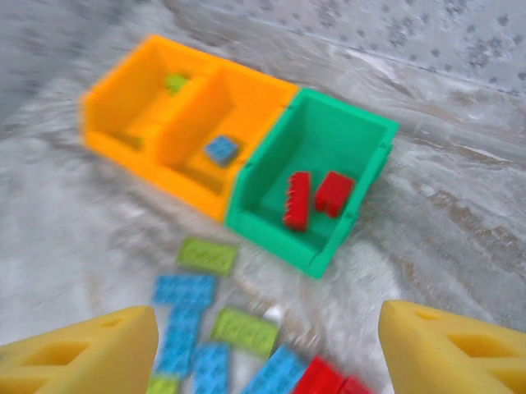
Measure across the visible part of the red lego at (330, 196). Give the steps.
Real size ≈ 4.6 cm
Edges: (324, 210), (342, 175)
Size in the image = √((342 − 324)² + (210 − 175)²) = 39 px
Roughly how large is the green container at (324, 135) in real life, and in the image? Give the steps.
Real size ≈ 18.3 cm
Edges: (267, 249), (351, 106)
Size in the image = √((351 − 267)² + (249 − 106)²) = 166 px
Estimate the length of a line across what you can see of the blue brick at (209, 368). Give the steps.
Real size ≈ 3.3 cm
Edges: (194, 368), (228, 368)
Size in the image = 228 − 194 = 34 px
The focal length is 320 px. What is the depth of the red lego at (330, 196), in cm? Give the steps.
Distance from the camera = focal length × real size / size in the image = 320 × 4.6 / 39 = 37.7 cm
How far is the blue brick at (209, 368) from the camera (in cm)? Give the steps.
Distance from the camera = focal length × real size / size in the image = 320 × 3.3 / 34 = 31.1 cm
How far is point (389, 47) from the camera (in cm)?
50.0
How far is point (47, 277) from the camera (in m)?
0.384
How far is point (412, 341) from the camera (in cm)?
7.4
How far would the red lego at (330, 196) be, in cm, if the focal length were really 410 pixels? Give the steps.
Distance from the camera = focal length × real size / size in the image = 410 × 4.6 / 39 = 48.4 cm
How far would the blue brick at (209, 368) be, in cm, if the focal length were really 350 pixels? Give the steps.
Distance from the camera = focal length × real size / size in the image = 350 × 3.3 / 34 = 34.0 cm
